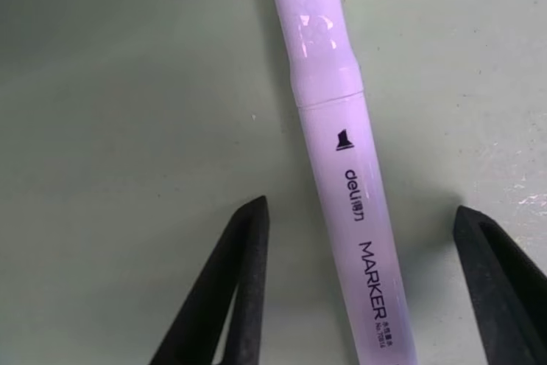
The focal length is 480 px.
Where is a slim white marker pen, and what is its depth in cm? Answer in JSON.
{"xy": [359, 262], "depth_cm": 11.5}
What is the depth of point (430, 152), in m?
0.123
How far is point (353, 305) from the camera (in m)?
0.121
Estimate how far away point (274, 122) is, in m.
0.119
